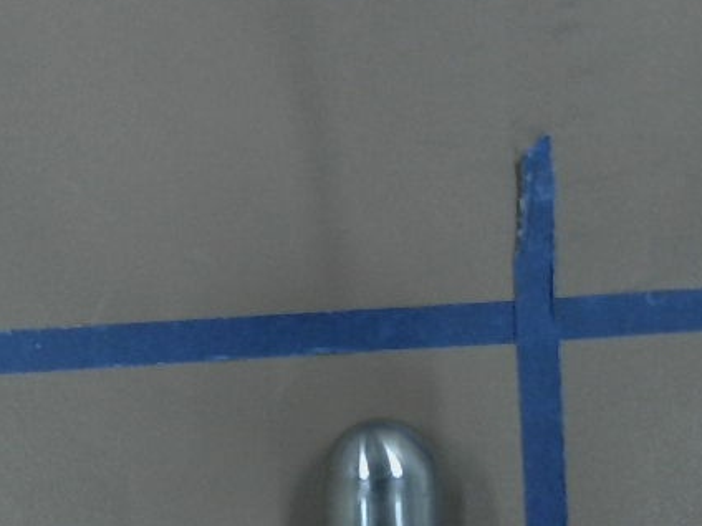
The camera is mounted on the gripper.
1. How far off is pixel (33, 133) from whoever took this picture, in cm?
17.2 cm
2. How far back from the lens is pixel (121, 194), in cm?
17.3 cm
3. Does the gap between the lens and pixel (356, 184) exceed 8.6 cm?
Yes
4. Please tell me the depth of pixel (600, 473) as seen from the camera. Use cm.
17.9 cm
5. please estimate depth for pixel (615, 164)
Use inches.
6.9 in
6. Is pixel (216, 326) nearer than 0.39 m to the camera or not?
Yes
